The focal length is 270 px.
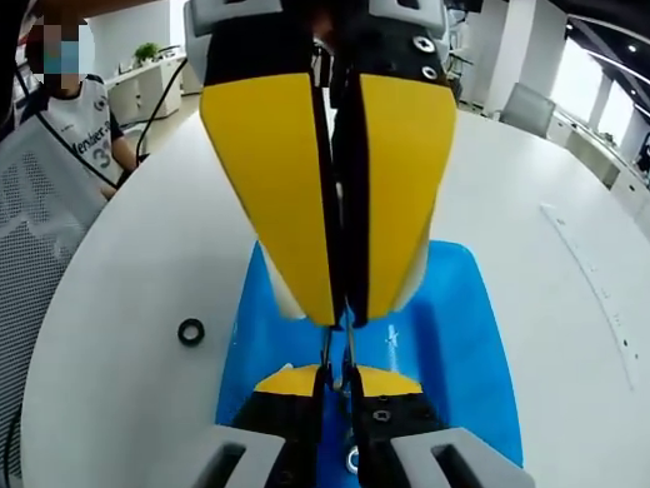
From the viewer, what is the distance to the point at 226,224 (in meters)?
0.219

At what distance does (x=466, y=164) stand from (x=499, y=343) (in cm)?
32.5

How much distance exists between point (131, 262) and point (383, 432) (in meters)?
0.220

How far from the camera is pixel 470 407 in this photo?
101 mm

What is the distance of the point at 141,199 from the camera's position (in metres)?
0.240

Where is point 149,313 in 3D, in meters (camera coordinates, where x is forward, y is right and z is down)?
(0.152, -0.125, 0.048)

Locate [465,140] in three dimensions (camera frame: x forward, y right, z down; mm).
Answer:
(423, 263, -198)

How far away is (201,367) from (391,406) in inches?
4.53

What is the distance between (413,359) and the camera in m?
0.142

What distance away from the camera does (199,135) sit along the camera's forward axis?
0.355 meters

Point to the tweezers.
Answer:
[346,340]

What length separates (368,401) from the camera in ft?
0.242

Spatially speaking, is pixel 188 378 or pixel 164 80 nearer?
pixel 188 378

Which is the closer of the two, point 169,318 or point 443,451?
point 443,451

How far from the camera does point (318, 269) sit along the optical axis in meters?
0.051

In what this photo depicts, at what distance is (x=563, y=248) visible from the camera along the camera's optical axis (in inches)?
9.06

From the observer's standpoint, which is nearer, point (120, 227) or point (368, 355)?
point (368, 355)

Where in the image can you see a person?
(63, 94)

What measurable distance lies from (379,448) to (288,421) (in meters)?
0.027

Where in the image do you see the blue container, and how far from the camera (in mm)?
[464,357], 121 mm
